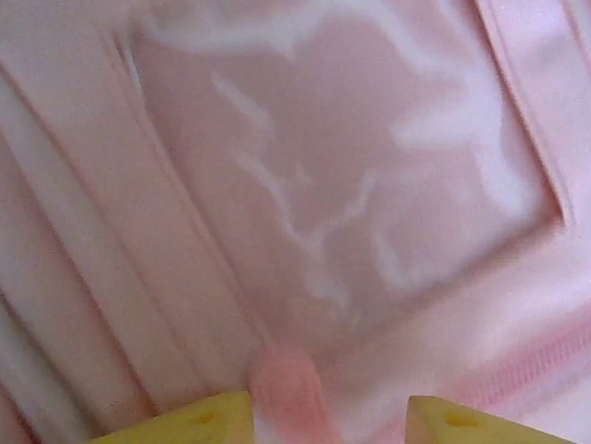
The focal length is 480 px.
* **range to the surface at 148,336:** 4 inches.
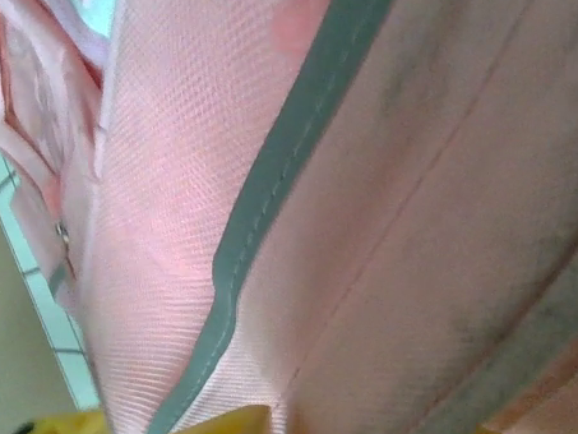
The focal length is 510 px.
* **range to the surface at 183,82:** 7 inches.
